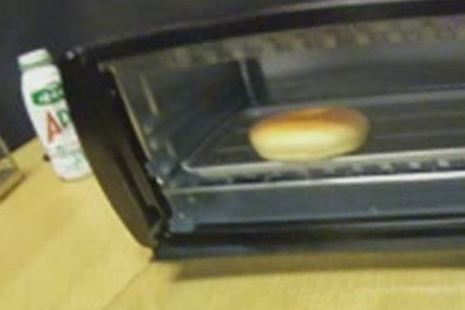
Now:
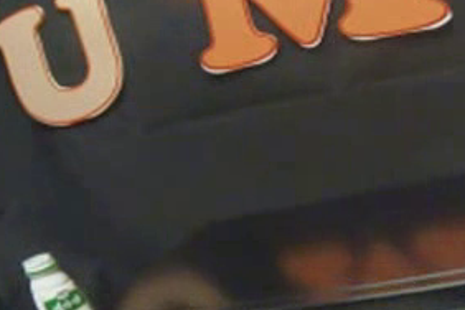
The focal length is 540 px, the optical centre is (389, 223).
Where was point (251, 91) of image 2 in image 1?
out of view
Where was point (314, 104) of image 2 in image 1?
out of view
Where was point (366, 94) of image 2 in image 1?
out of view
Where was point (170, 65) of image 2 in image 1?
out of view
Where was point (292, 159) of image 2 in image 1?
out of view
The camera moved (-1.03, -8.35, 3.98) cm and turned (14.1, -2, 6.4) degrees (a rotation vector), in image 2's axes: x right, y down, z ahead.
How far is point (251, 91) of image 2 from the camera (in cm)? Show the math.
In image 1: out of view, so can't triangulate
Depth: about 77.7 cm
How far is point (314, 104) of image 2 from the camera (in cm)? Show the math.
In image 1: out of view, so can't triangulate
Depth: about 78.1 cm
